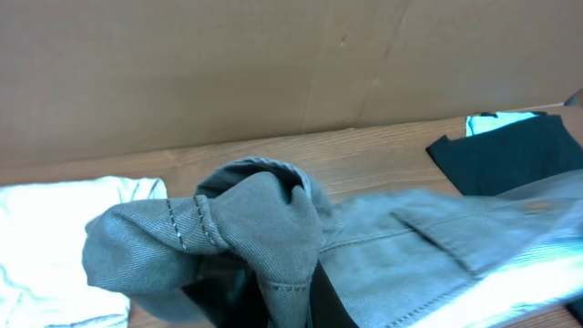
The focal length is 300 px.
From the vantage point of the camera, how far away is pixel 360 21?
0.48 metres

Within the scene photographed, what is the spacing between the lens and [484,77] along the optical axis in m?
0.68

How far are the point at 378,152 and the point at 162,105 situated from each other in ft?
1.56

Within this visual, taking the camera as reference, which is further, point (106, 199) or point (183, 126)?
point (183, 126)

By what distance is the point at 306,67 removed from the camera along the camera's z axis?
0.54m

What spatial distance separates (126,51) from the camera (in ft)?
1.41

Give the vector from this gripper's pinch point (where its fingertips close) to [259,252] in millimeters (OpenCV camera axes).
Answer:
(-8, -10, -16)

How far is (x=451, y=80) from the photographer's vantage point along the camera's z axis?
2.165 ft

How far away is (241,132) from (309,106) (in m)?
0.16

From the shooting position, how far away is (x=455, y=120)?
777 mm

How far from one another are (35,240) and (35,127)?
197 millimetres

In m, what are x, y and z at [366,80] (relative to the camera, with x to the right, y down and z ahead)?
(0.151, -0.171, 0.601)

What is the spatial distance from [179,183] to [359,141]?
1.365ft

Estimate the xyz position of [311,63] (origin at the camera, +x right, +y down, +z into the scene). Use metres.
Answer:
(0.033, -0.181, 0.527)

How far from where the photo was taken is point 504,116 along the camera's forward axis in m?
0.78

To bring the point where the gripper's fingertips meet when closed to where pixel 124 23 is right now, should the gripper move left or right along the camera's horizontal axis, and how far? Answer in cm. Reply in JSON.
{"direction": "left", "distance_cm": 22.5}

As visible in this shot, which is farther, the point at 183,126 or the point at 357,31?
the point at 183,126

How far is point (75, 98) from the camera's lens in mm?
481

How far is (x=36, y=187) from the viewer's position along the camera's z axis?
527mm

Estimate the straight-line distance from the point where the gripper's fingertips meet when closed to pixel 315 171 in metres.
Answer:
0.56

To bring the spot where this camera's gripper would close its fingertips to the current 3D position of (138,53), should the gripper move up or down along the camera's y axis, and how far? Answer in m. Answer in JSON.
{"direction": "up", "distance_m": 0.199}

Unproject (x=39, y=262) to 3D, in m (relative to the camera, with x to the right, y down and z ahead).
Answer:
(-0.409, 0.159, 0.474)

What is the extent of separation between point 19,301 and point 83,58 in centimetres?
37.1

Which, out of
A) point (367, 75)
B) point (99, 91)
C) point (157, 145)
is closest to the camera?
point (99, 91)

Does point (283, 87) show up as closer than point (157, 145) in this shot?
Yes

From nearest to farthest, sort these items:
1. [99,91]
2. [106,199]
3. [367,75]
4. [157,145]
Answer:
[99,91] < [106,199] < [367,75] < [157,145]

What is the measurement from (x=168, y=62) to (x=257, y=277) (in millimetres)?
467
